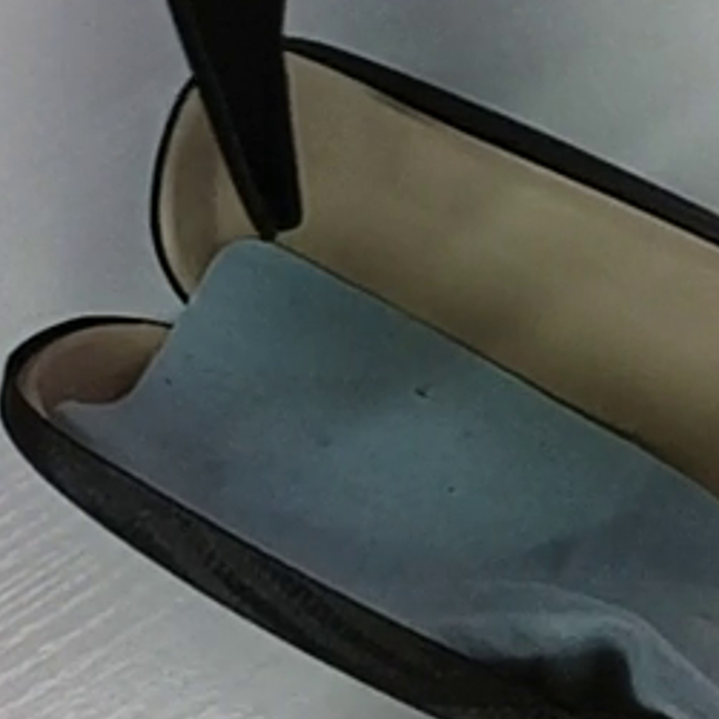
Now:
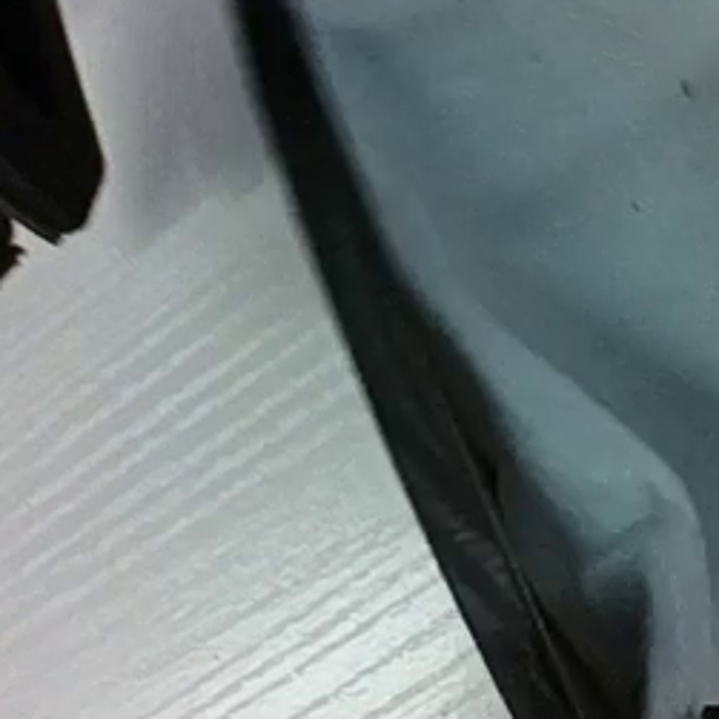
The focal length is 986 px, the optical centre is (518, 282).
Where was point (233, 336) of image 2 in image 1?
[147, 603]
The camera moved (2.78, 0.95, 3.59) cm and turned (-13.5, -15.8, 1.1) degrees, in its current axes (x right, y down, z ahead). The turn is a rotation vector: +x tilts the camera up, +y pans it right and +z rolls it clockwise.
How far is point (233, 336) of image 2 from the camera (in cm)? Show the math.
In image 1: (147, 603)
Lens distortion: too large to triangulate
Estimated depth ≈ 15.6 cm
